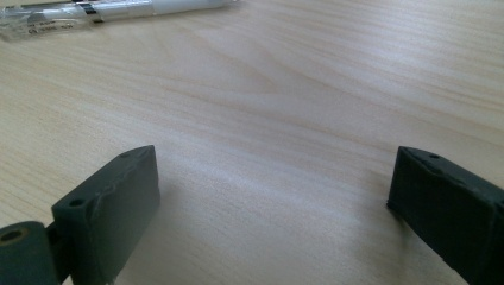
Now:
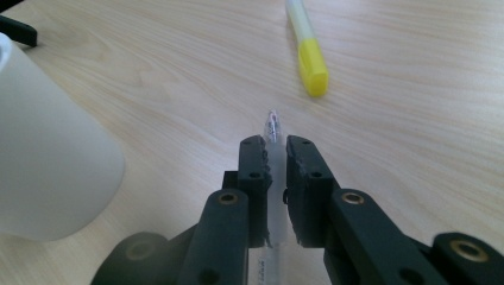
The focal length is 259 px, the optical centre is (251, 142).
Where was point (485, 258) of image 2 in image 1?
on the gripper
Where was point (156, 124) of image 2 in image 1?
out of view
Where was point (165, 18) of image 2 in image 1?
out of view
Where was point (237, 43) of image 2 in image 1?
out of view
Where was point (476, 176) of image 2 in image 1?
[329, 33]
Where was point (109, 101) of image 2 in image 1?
out of view
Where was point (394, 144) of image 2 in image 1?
[255, 13]
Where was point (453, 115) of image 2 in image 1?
out of view
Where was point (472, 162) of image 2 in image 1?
[327, 22]
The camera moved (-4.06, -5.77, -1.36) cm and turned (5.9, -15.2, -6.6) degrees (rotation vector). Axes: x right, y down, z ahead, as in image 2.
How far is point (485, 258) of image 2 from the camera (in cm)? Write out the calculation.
Same point in image 1: it moves with the camera, so can't triangulate
Depth: about 5.2 cm
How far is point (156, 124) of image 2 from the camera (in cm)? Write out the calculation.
Same point in image 1: out of view, so can't triangulate
Depth: about 20.9 cm
